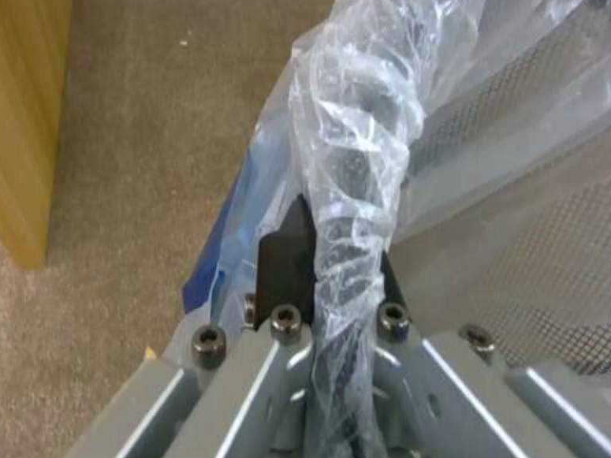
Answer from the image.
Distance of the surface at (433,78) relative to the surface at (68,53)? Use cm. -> ~53.8 cm
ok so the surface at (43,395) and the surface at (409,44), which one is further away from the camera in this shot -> The surface at (43,395)
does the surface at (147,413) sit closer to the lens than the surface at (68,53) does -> Yes
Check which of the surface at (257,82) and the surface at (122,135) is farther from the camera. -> The surface at (257,82)
